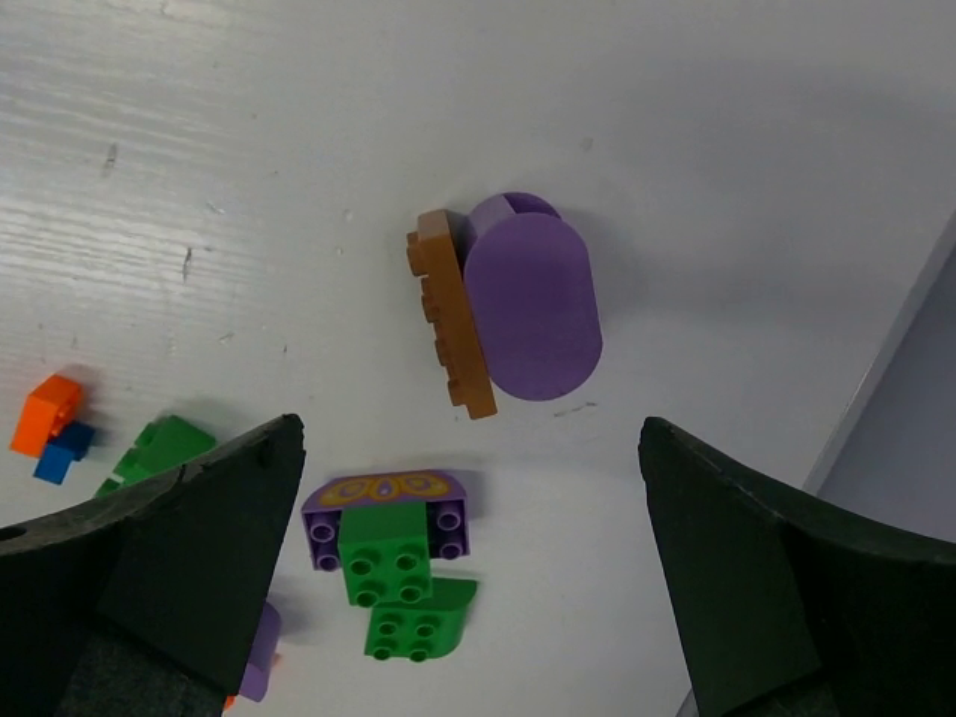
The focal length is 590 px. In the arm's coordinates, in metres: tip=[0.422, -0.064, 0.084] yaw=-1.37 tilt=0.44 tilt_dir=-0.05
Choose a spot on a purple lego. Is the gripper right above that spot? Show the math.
Purple lego: at (529, 284)
Where the gripper would land: (459, 361)
Gap right in the picture ≈ 0.021 m
Gap up in the picture ≈ 0.025 m
Picture right, in the arm's axes = (cos(yaw), sin(yaw)) = (cos(-1.37), sin(-1.37)) = (0.199, -0.980)
Picture up, in the arm's axes = (-sin(yaw), cos(yaw)) = (0.980, 0.199)
Move = gap right * picture right + gap up * picture up = 0.021 * (0.199, -0.980) + 0.025 * (0.980, 0.199) = (0.029, -0.016) m
New position = tip + move = (0.422, -0.064) + (0.029, -0.016) = (0.451, -0.080) m
Length of the move = sqrt(0.029^2 + (-0.016)^2) = 0.033 m
Lined up (within 0.02 m)? 0.033 >= 0.02, so no
